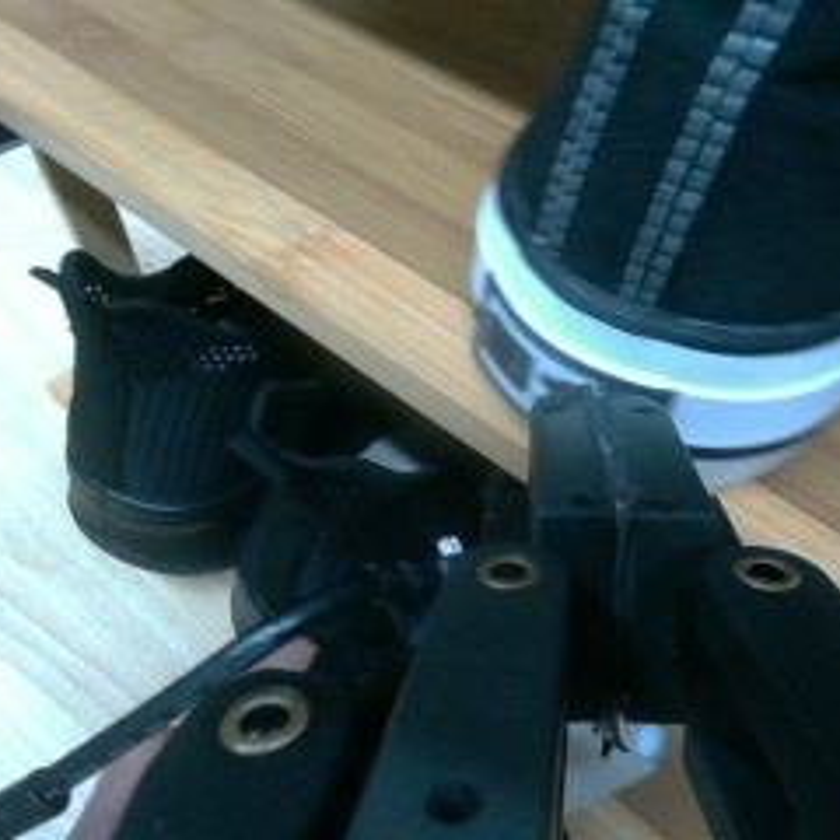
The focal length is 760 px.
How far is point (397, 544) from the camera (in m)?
0.198
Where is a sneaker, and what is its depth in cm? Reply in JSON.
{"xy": [761, 148], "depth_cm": 9.5}
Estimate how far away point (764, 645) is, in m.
0.063
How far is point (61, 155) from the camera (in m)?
0.170
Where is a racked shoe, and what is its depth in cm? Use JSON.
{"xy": [180, 344], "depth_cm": 23.2}
